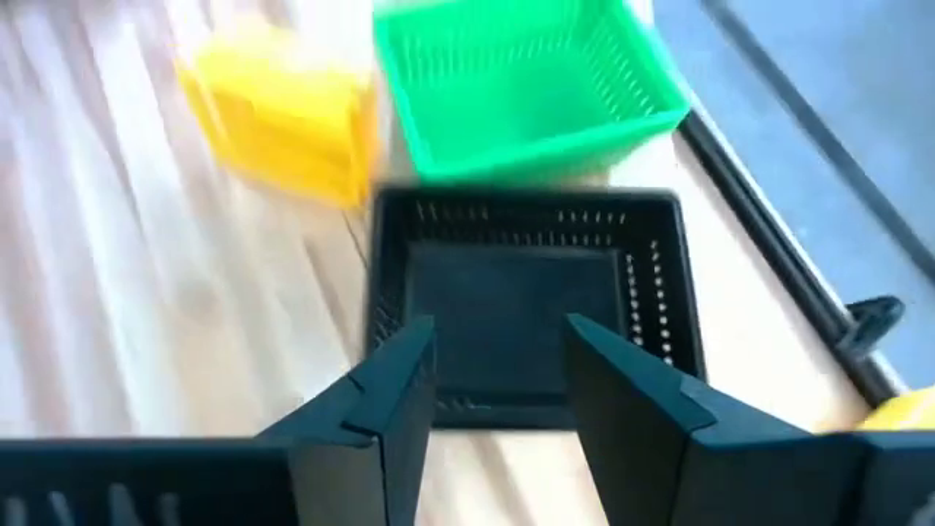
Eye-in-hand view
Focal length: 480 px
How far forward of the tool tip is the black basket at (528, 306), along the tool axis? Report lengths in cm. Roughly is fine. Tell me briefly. 15 centimeters along the approach axis.
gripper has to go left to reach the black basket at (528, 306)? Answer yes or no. No.
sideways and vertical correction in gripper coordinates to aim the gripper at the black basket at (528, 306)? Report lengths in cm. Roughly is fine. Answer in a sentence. You'd move 3 centimeters to the right and 6 centimeters down.
